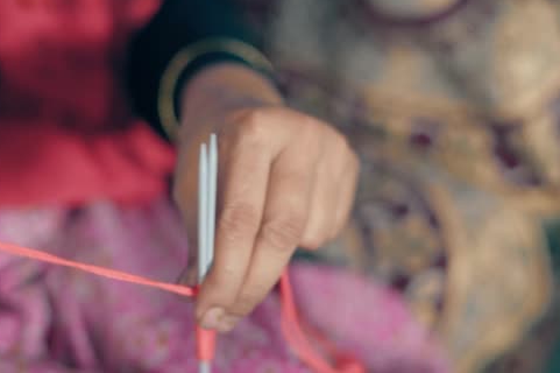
Okay, how far behind the knitting needle @ <212, 197> does pixel <439, 5> sit?
=> ~7.1 inches
Looking at this photo, what's the depth of pixel <5, 131>?
=> ~24.1 inches
How far back from the lens is pixel <415, 304>?
=> ~24.8 inches
What's the distance from my viewpoint to pixel <73, 39>?
=> ~24.2 inches
What's the length of the vector from the knitting needle @ <212, 197> to pixel <73, 39>?
=> ~8.4 inches
Give an estimate of the distance between pixel <439, 5> and pixel <415, 304>.
=> ~7.8 inches
